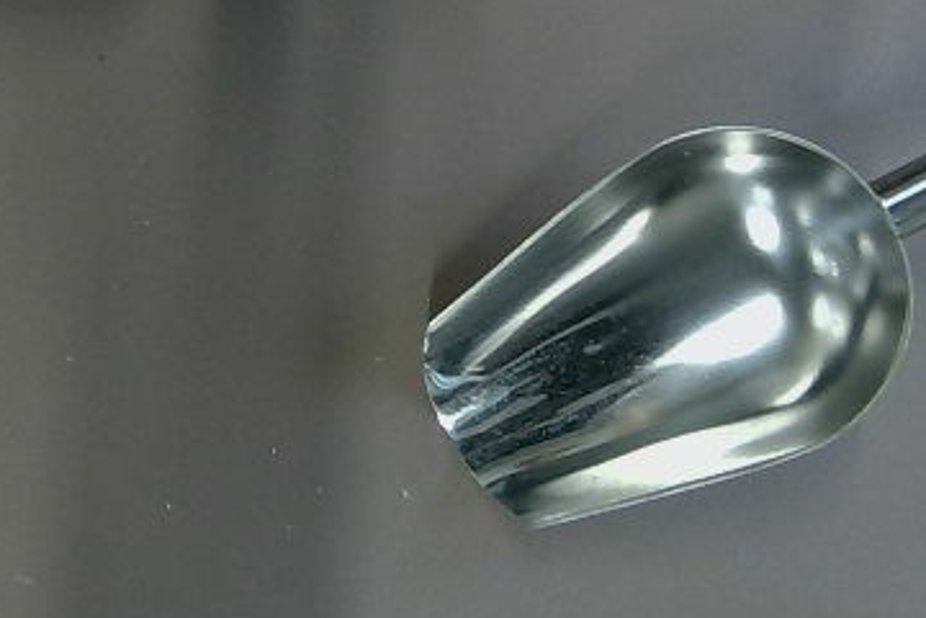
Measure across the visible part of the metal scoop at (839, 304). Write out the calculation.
True span ≈ 8.0 cm
Edges: (785, 133), (870, 401)
Span in pixels = √((870 - 785)² + (401 - 133)²) = 281 px
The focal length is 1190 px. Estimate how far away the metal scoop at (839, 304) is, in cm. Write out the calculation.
Depth = focal length × true span / span in pixels = 1190 × 8.0 / 281 = 33.9 cm
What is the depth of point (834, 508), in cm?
37.6
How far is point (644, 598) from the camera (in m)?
0.38
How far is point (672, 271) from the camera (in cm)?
35.5
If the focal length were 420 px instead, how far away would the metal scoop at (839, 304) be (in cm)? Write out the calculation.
Depth = focal length × true span / span in pixels = 420 × 8.0 / 281 = 12.0 cm
